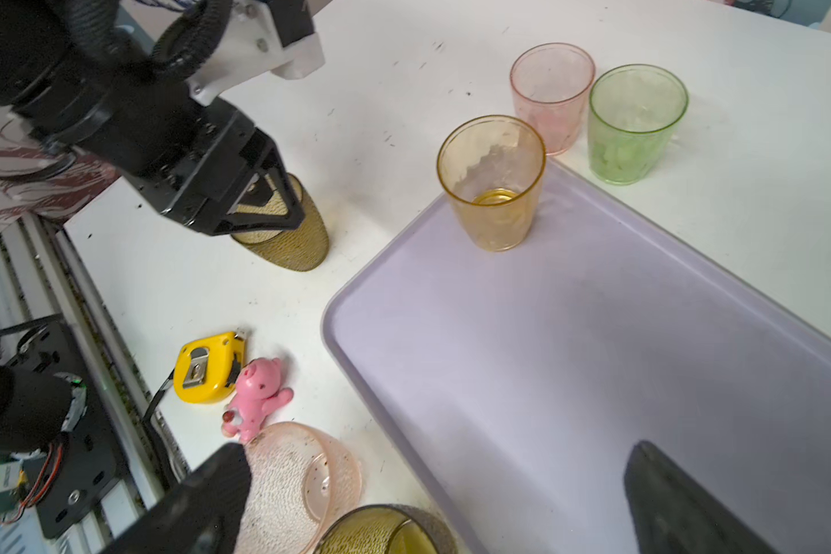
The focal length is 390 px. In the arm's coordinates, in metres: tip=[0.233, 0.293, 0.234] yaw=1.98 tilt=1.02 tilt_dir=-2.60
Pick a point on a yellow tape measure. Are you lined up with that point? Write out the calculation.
Yellow tape measure: at (212, 359)
Where the gripper would land if it went straight down: (498, 477)
Error right in the picture ≈ -0.244 m
Error up in the picture ≈ 0.087 m
Picture right, in the arm's axes = (cos(yaw), sin(yaw)) = (cos(1.98), sin(1.98)) = (-0.398, 0.917)
Picture up, in the arm's axes = (-sin(yaw), cos(yaw)) = (-0.917, -0.398)
Move = error right × picture right + error up × picture up = -0.244 × (-0.398, 0.917) + 0.087 × (-0.917, -0.398) = (0.017, -0.258) m
Goal = tip + move = (0.233, 0.293) + (0.017, -0.258) = (0.250, 0.035) m
Length of the move = √(0.017² + (-0.258)²) = 0.259 m
Lined up (within 0.02 m)? 0.259 ≥ 0.02, so no
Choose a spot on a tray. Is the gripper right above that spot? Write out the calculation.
Tray: at (540, 355)
Where the gripper would land if it went straight down: (498, 477)
Error right in the picture ≈ 0.040 m
Error up in the picture ≈ 0.080 m
Picture right, in the arm's axes = (cos(yaw), sin(yaw)) = (cos(1.98), sin(1.98)) = (-0.398, 0.917)
Picture up, in the arm's axes = (-sin(yaw), cos(yaw)) = (-0.917, -0.398)
Move = error right × picture right + error up × picture up = 0.040 × (-0.398, 0.917) + 0.080 × (-0.917, -0.398) = (-0.089, 0.005) m
Goal = tip + move = (0.233, 0.293) + (-0.089, 0.005) = (0.144, 0.298) m
Length of the move = √((-0.089)² + 0.005²) = 0.089 m
Lined up (within 0.02 m)? 0.089 ≥ 0.02, so no
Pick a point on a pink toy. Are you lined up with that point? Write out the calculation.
Pink toy: at (258, 398)
Where the gripper would land if it went straight down: (498, 477)
Error right in the picture ≈ -0.191 m
Error up in the picture ≈ 0.055 m
Picture right, in the arm's axes = (cos(yaw), sin(yaw)) = (cos(1.98), sin(1.98)) = (-0.398, 0.917)
Picture up, in the arm's axes = (-sin(yaw), cos(yaw)) = (-0.917, -0.398)
Move = error right × picture right + error up × picture up = -0.191 × (-0.398, 0.917) + 0.055 × (-0.917, -0.398) = (0.026, -0.197) m
Goal = tip + move = (0.233, 0.293) + (0.026, -0.197) = (0.259, 0.096) m
Length of the move = √(0.026² + (-0.197)²) = 0.199 m
Lined up (within 0.02 m)? 0.199 ≥ 0.02, so no
